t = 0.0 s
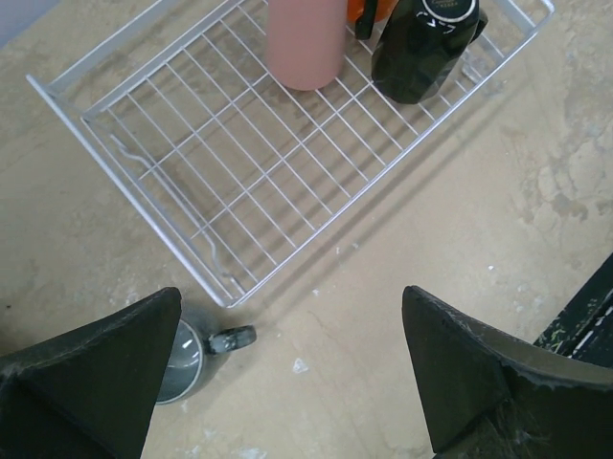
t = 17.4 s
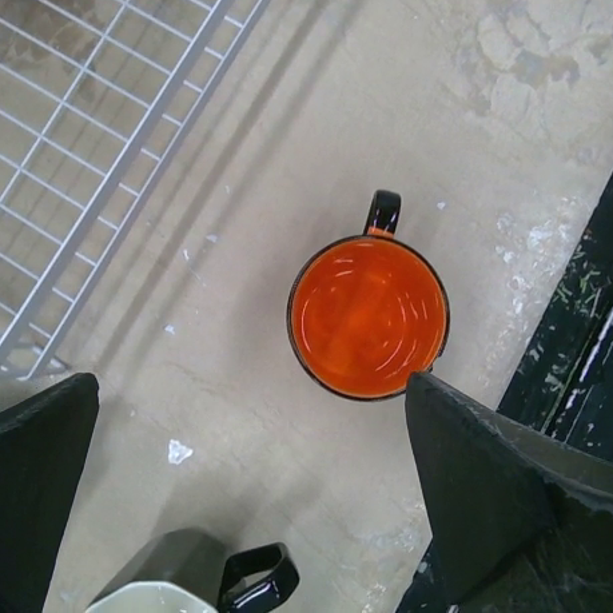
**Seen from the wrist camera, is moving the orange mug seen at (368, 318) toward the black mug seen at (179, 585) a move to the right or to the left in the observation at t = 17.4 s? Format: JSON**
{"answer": "left"}

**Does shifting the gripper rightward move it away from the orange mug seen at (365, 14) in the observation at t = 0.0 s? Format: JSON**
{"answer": false}

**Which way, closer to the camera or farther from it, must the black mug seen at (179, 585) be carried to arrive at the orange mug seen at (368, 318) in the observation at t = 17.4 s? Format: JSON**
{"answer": "farther"}

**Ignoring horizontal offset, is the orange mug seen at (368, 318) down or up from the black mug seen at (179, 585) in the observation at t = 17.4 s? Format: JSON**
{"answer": "up"}

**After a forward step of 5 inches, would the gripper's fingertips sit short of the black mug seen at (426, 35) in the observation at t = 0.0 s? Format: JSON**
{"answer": true}

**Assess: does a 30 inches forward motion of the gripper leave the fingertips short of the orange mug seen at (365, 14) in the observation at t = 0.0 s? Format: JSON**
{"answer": false}

